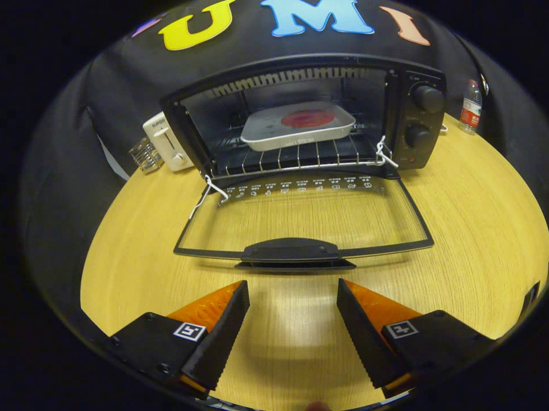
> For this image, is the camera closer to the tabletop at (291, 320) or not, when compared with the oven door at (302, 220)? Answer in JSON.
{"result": true}
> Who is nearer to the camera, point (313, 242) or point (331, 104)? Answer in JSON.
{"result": "point (313, 242)"}
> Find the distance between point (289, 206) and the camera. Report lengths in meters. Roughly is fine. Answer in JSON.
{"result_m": 0.24}
